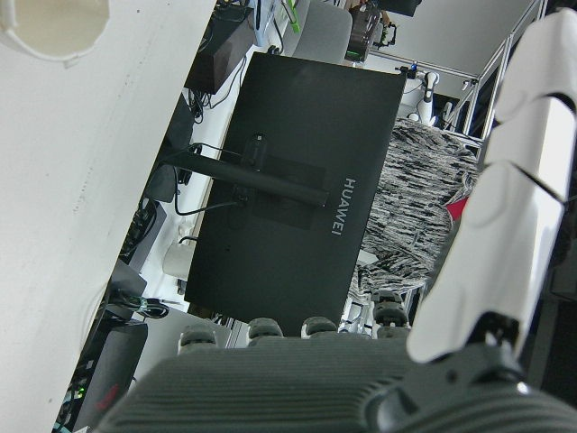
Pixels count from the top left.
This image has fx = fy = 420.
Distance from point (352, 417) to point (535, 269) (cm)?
Around 5 centimeters.
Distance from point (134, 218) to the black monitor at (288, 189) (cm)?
Around 28 centimeters.
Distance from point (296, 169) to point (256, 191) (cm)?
Around 9 centimeters.
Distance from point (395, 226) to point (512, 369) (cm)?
Around 133 centimeters.
